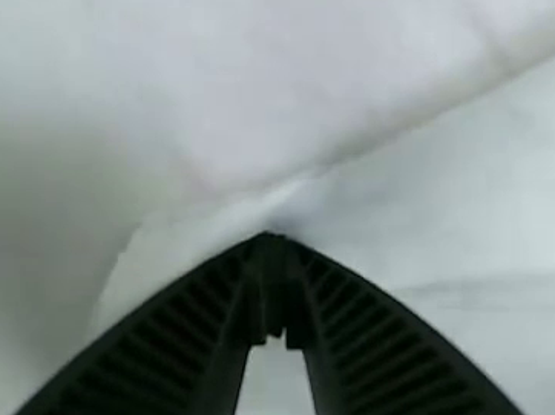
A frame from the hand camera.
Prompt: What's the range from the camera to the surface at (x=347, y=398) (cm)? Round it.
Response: 9 cm

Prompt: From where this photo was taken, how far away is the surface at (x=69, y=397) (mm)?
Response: 93 mm

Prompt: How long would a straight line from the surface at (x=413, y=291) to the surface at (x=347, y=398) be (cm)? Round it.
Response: 6 cm

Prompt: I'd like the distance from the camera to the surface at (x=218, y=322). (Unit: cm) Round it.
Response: 11 cm

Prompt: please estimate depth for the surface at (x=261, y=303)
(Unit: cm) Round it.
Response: 12 cm

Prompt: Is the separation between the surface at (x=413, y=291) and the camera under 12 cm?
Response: No

